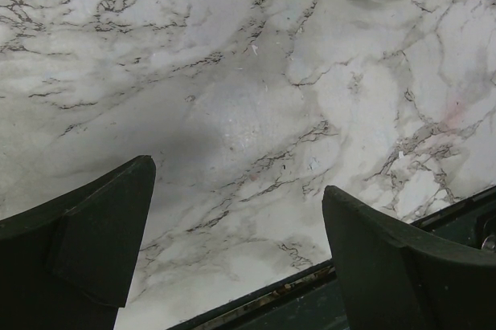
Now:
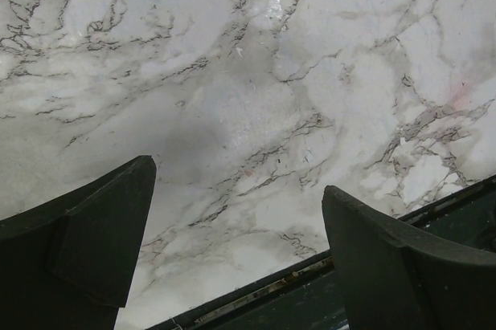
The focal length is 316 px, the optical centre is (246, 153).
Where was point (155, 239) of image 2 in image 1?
[150, 245]
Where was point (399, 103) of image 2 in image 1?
[400, 117]
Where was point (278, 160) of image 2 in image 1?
[283, 166]
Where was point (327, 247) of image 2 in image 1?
[323, 258]
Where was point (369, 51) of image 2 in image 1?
[377, 63]
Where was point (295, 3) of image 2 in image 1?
[313, 6]
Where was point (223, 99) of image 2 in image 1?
[235, 97]
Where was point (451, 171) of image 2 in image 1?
[441, 187]
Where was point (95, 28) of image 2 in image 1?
[106, 7]
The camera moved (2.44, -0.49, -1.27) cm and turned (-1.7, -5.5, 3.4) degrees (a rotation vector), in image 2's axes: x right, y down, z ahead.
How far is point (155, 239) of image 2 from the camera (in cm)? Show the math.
Match in image 1: (150, 245)
Lens distortion: small
Without the rotation = (150, 245) rotated by (1.7, 5.5, -3.4) degrees = (188, 237)
Parallax in x = 188 - 155 = 33 px
Pixels from centre = 188 - 246 = -58 px
Depth = (focal length × move right - pixels from centre × move ahead) / parallax = (316 × 2.44 - (-58) × (-1.27)) / 33 = (771.04 - 73.66) / 33 = 697.38 / 33 = 21.1 cm
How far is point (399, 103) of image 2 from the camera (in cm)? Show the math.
Match in image 1: (400, 117)
Lens distortion: small
Without the rotation = (400, 117) rotated by (1.7, 5.5, -3.4) degrees = (437, 95)
Parallax in x = 437 - 399 = 38 px
Pixels from centre = 437 - 246 = 191 px
Depth = (focal length × move right - pixels from centre × move ahead) / parallax = (316 × 2.44 - 191 × (-1.27)) / 38 = (771.04 - (-242.57)) / 38 = 1013.61 / 38 = 26.7 cm
